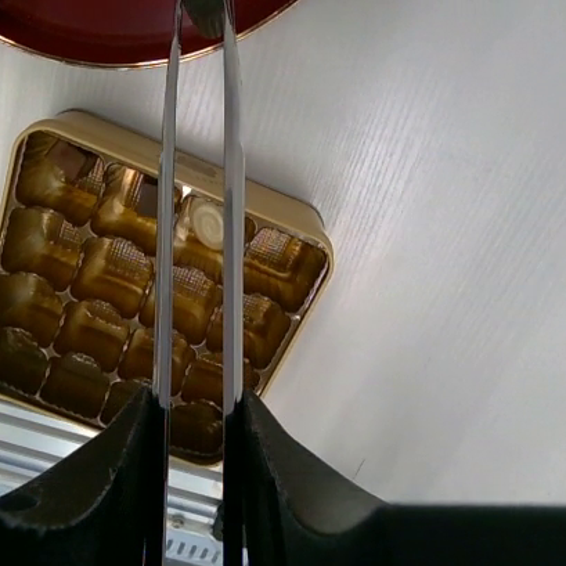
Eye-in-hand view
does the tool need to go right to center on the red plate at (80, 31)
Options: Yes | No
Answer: No
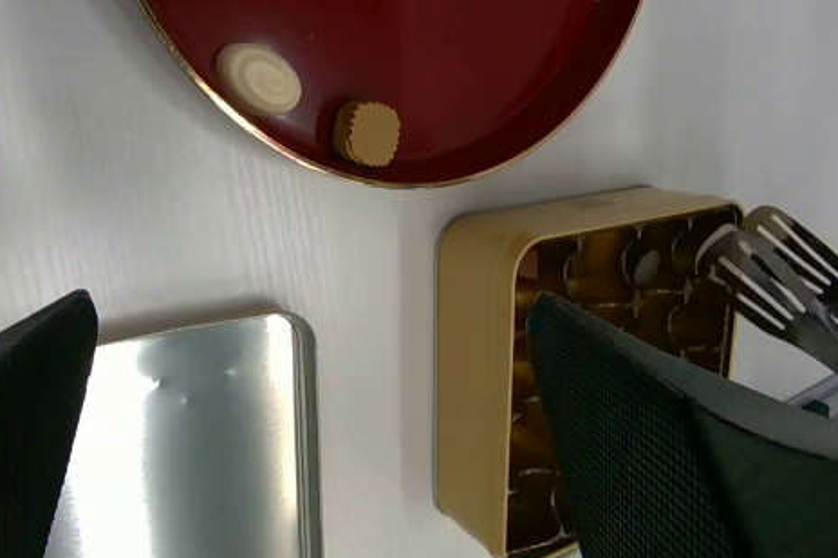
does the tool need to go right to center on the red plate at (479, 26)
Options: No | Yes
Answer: Yes
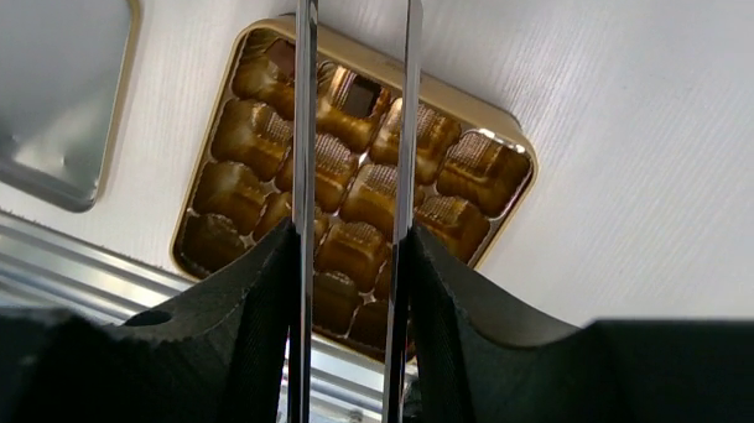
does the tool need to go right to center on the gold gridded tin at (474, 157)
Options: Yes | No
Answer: Yes
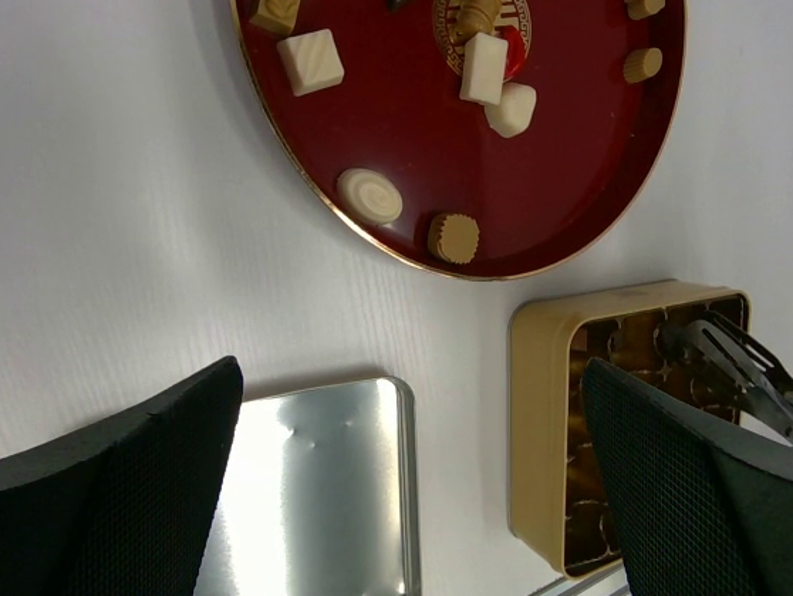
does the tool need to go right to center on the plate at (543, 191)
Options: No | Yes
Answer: Yes
